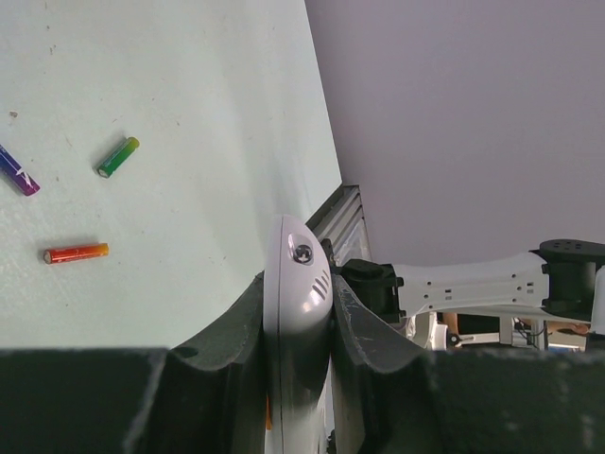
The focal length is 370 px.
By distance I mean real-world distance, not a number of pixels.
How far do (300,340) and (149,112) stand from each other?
1.011ft

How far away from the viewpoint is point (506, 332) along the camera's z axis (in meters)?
0.979

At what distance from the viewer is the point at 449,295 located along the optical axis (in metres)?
0.493

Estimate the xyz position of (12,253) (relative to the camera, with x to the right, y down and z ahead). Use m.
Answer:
(-0.190, 0.016, 0.237)

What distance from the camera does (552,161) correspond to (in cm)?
64.9

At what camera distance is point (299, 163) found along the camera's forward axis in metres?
0.590

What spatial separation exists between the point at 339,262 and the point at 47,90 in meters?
0.542

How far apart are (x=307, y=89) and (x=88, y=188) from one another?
1.414 feet

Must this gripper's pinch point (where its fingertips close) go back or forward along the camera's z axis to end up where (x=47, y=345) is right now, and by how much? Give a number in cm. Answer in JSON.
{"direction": "forward", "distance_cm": 10.5}

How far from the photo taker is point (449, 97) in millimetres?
666

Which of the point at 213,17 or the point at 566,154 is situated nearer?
the point at 213,17

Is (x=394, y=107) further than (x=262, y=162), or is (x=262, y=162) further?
(x=394, y=107)

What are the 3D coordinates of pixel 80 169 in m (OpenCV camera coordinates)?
(-0.171, -0.046, 0.278)

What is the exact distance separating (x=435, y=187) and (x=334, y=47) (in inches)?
13.39

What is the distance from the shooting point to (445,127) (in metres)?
0.692

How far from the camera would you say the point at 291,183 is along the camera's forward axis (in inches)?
22.30

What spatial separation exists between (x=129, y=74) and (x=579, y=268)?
54.5 centimetres

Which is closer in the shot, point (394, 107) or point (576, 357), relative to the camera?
point (576, 357)

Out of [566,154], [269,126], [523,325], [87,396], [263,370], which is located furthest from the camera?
[523,325]

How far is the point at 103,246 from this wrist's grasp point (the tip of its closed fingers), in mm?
205

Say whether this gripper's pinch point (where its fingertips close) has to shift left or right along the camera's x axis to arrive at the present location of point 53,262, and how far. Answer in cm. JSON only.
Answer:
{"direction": "left", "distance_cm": 17.3}

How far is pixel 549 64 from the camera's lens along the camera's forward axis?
1.926ft

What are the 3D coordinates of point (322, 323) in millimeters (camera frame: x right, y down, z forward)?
(5, 25, 100)

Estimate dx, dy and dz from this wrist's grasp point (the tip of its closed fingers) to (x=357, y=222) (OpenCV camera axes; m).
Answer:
(0.117, -0.034, 0.667)

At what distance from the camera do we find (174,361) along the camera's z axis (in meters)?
0.040

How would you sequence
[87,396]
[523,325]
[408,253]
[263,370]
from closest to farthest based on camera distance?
[87,396]
[263,370]
[408,253]
[523,325]

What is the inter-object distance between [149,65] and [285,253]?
311mm
